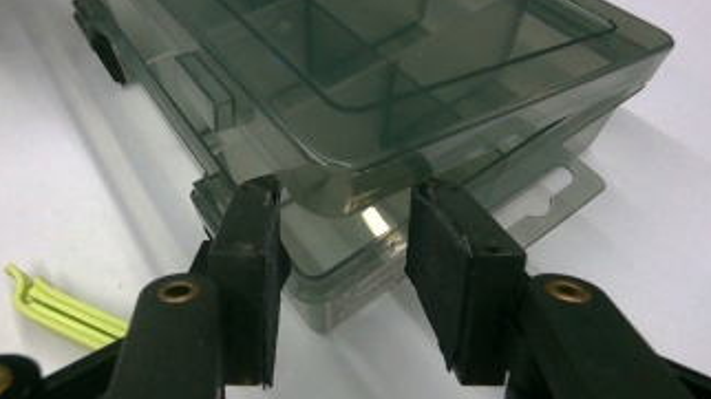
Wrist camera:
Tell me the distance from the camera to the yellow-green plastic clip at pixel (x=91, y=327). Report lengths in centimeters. 13.7 cm
